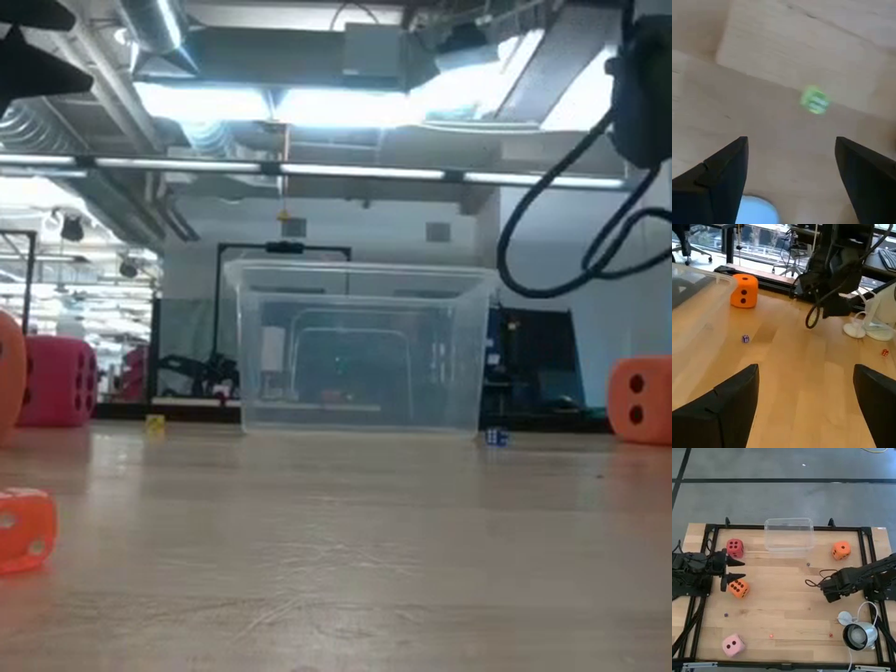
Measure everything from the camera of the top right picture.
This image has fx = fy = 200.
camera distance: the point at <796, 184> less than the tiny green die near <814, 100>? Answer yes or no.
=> No
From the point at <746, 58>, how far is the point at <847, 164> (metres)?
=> 0.085 metres
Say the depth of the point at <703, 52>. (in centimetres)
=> 12.0 centimetres
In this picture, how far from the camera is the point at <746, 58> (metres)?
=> 0.127 metres
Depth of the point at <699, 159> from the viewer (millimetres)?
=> 151 millimetres
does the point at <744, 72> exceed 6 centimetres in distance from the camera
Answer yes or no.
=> Yes
